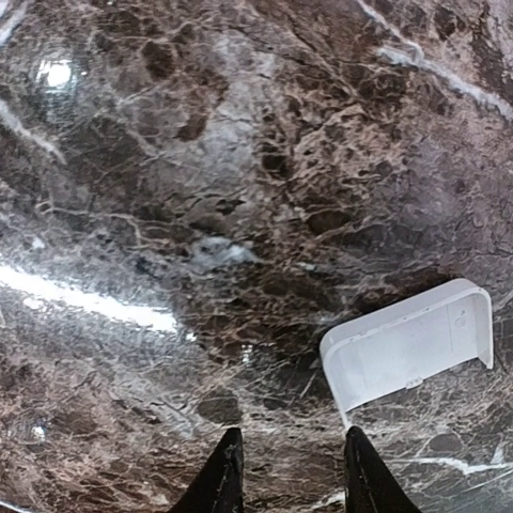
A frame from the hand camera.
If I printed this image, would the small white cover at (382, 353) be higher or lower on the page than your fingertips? higher
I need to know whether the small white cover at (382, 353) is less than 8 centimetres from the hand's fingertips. yep
